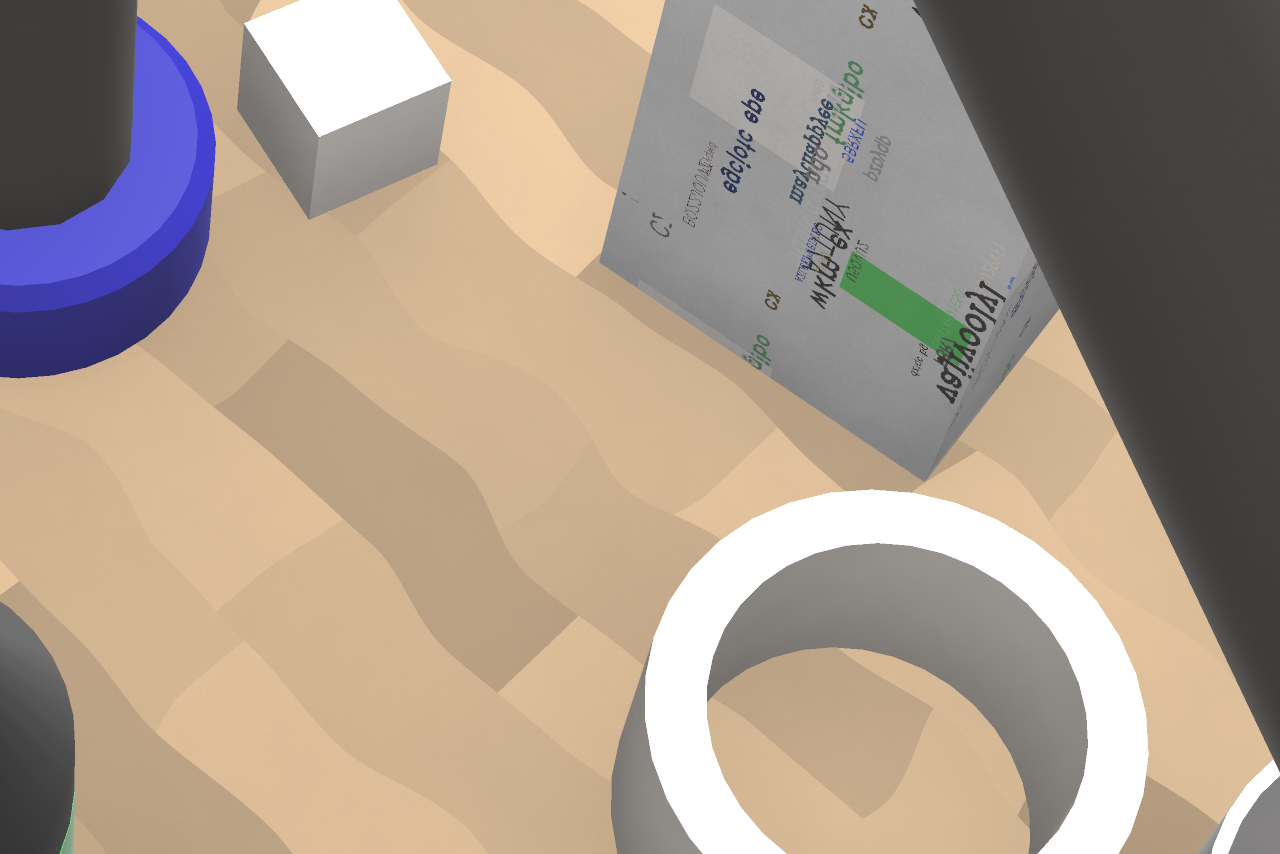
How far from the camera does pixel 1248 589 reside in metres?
0.28

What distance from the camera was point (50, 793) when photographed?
580mm

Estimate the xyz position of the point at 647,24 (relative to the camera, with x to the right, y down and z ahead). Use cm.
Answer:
(0.2, -9.3, 83.7)

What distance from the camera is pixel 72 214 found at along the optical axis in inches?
29.43

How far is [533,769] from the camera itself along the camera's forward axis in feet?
2.43

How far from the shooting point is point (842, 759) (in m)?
0.75

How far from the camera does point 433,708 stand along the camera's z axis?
2.440 ft

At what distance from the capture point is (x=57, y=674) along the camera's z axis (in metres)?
0.59

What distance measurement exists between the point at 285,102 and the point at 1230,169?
1.700ft

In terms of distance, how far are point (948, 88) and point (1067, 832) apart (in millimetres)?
145

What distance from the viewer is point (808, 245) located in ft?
2.46

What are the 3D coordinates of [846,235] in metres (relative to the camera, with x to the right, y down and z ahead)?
(0.042, -0.039, 0.737)

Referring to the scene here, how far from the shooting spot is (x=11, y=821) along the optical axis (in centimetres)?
57.3

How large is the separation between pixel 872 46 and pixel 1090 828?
0.514ft

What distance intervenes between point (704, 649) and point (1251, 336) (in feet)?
1.42

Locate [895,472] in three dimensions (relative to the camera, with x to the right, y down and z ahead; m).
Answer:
(0.056, 0.010, 0.787)

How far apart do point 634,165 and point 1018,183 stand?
47.1 cm

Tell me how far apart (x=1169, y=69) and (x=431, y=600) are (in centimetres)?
48.8
